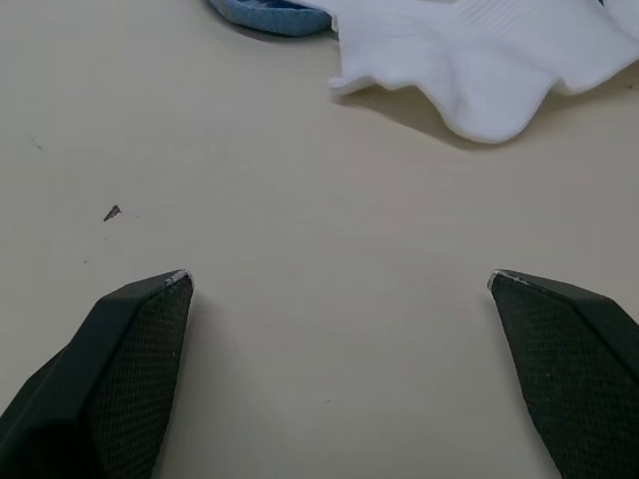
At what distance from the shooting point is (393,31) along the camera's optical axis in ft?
0.598

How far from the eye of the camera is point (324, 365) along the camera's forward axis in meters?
0.098

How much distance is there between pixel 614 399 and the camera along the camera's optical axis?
64mm

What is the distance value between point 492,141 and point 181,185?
0.328ft

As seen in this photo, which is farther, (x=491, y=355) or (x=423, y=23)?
(x=423, y=23)

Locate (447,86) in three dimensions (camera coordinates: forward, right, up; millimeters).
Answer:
(153, 43, 52)

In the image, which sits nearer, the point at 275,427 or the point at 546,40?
the point at 275,427

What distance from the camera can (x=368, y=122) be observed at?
161 millimetres

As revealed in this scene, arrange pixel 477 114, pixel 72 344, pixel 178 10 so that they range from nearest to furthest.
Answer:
pixel 72 344 → pixel 477 114 → pixel 178 10

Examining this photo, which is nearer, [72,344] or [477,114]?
[72,344]

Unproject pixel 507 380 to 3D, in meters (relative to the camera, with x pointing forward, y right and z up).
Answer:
(0.097, 0.040, -0.030)

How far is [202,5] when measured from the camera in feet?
0.740

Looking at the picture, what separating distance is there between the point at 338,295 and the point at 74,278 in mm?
66

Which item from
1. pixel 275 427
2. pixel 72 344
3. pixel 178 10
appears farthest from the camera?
pixel 178 10

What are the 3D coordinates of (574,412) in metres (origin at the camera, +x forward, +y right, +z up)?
(0.073, 0.041, -0.028)

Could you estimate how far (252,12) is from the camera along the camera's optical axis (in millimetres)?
194

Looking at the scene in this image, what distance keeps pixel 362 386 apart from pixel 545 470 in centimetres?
3.8

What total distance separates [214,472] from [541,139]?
0.151 m

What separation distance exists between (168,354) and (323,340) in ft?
0.117

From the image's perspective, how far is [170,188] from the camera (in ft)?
0.435

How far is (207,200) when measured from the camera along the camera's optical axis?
13.0 cm

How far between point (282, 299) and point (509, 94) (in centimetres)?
11.0

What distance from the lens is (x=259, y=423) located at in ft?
0.292
